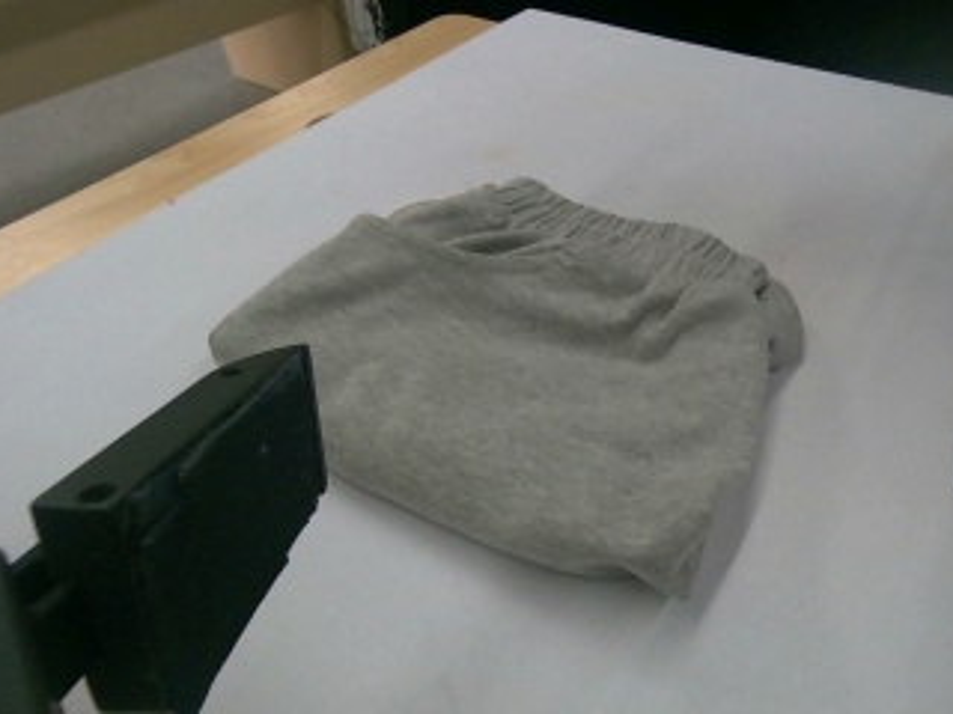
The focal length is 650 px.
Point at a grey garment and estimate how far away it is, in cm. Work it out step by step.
Position in the image: (546, 337)
Edges: (295, 262), (756, 456)
Apparent size = √((756 − 295)² + (456 − 262)²) = 500 px
Physical size ≈ 20.5 cm
Depth = focal length × physical size ÷ apparent size = 650 × 20.5 ÷ 500 = 26.6 cm
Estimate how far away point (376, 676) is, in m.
0.207
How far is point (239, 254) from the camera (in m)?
0.359
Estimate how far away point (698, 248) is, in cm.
31.1
